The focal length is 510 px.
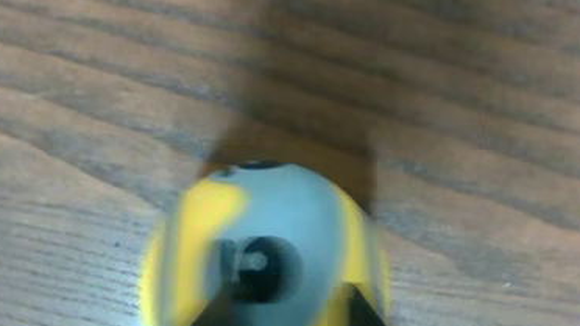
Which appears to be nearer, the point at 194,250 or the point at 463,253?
the point at 194,250

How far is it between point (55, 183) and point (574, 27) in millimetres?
161

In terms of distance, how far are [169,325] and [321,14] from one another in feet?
0.309

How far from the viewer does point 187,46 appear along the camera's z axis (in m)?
0.149

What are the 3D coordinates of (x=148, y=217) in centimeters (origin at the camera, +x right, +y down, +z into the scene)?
(-4.3, 1.6, 15.4)

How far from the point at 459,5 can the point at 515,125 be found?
3.9 centimetres

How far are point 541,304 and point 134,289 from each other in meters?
0.122

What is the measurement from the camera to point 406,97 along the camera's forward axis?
0.486 ft

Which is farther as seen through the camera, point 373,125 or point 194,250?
point 373,125

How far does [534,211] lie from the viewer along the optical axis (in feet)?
0.493

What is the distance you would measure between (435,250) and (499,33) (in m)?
0.066

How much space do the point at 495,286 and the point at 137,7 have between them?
13.5 centimetres

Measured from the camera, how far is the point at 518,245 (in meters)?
0.151

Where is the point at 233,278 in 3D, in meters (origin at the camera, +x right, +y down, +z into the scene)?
(-0.011, 0.022, 0.099)

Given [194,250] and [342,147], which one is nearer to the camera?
[194,250]

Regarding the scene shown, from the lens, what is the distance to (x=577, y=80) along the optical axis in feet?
0.481

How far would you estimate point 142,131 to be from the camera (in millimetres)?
151

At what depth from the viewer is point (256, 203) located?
10.7cm

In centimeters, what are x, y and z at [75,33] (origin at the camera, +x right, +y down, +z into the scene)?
(-6.5, -3.9, 14.9)

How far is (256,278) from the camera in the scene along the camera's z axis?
99mm

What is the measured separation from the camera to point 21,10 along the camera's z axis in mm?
149
